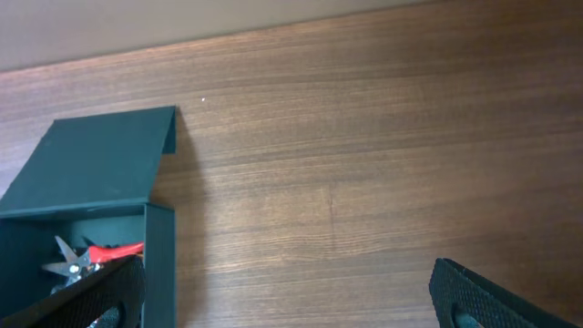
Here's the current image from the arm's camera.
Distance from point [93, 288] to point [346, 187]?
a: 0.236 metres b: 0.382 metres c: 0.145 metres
b
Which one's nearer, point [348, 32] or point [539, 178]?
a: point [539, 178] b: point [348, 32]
a
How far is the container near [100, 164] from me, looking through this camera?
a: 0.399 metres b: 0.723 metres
a
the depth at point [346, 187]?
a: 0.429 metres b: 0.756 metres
a
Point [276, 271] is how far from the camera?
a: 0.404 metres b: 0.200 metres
a
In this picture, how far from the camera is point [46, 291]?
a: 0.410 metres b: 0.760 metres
a
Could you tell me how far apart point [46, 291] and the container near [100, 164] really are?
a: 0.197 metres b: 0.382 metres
a
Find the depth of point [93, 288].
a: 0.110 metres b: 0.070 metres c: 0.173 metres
b
